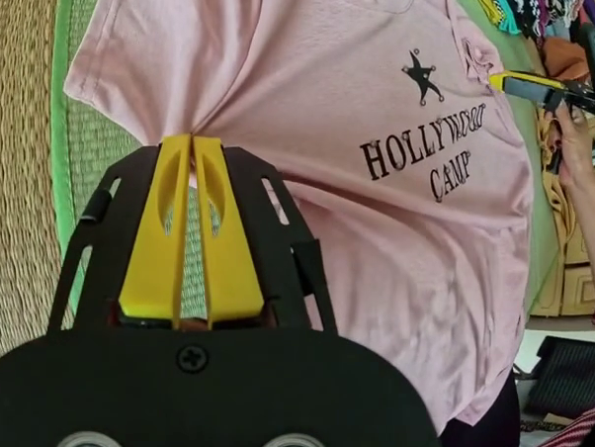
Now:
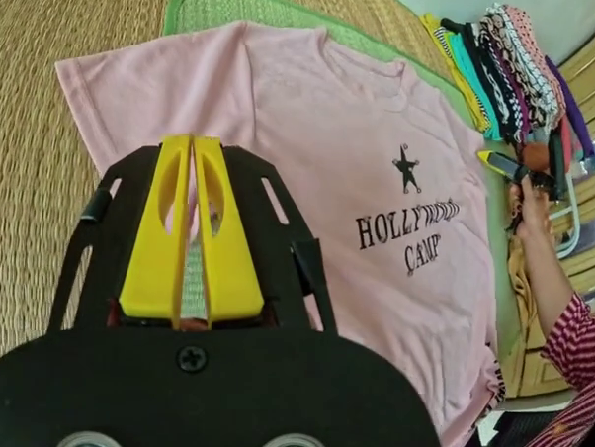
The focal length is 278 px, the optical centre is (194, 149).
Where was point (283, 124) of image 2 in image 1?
[218, 42]
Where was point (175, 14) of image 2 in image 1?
out of view
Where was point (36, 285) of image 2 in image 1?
out of view
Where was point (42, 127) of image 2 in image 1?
out of view
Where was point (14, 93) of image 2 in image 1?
out of view
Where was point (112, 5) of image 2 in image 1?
out of view
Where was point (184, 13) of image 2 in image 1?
out of view
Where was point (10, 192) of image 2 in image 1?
out of view
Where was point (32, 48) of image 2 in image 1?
out of view
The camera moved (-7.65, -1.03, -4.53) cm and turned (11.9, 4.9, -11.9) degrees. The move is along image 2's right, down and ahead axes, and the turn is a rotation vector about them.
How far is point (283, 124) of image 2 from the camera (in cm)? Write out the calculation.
Same point in image 1: (218, 42)
Lens distortion: small
Without the rotation = (218, 42) rotated by (-11.9, -4.9, 11.9) degrees = (208, 109)
Parallax in x = 208 − 283 = -75 px
Pixels from centre = 208 − 194 = 14 px
Depth = (focal length × move right − pixels from centre × move ahead) / parallax = (278 × (-7.65) − 14 × (-4.53)) / (-75) = (-2126.7 − (-63.42)) / (-75) = -2063.28 / (-75) = 27.5 cm
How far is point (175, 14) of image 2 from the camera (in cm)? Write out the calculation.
Same point in image 1: out of view, so can't triangulate
Depth by eye ≈ 28.9 cm
